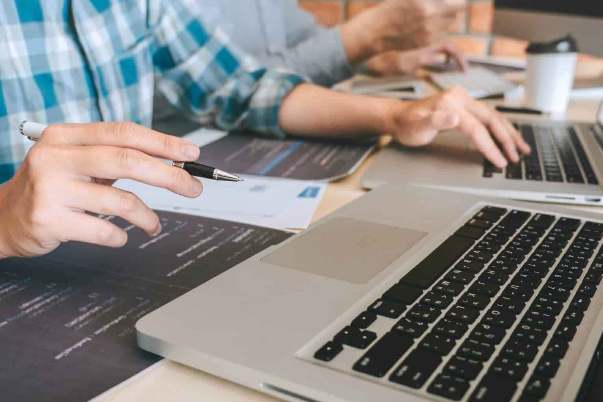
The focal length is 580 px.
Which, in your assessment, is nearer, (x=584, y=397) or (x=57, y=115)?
(x=584, y=397)

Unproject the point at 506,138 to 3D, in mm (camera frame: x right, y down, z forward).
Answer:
(272, -82, 777)

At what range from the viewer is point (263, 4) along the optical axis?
5.03ft

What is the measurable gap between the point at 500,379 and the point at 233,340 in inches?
6.3

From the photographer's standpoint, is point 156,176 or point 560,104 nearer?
point 156,176

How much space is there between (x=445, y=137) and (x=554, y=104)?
0.35 meters

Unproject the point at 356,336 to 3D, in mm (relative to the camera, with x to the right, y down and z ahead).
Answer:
(34, 83, 356)

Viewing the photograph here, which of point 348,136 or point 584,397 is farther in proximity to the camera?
point 348,136

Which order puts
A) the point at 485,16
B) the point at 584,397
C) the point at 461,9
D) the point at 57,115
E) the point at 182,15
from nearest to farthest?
the point at 584,397, the point at 57,115, the point at 182,15, the point at 461,9, the point at 485,16

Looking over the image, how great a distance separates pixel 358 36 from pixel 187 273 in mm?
999

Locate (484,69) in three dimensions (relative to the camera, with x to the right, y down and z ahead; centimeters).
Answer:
(47, -33, 149)

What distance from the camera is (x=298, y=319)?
0.38m

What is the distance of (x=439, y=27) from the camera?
4.52 ft

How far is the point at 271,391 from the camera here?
341 millimetres

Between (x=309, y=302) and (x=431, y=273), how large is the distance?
0.33 feet

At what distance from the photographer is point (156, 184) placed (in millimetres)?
465

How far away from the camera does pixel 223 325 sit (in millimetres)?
381

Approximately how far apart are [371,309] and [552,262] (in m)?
0.18

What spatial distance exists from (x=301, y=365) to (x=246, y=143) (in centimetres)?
61

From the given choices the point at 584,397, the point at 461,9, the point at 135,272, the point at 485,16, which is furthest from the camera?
the point at 485,16

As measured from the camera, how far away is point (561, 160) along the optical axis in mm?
780

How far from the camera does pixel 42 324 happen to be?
1.36 feet

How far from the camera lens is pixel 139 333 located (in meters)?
0.38
